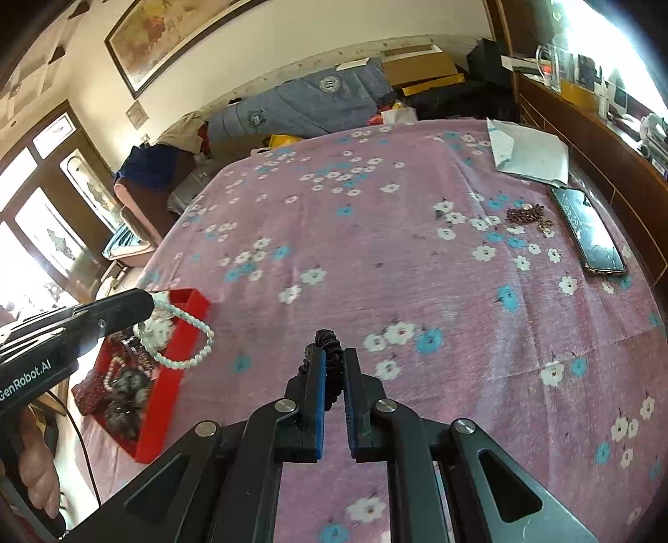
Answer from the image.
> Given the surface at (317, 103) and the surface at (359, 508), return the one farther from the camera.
surface at (317, 103)
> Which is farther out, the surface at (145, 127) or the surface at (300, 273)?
surface at (145, 127)
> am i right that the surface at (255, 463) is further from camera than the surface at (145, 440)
no
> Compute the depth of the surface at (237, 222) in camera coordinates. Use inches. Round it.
17
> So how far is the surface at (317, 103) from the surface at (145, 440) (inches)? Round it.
65
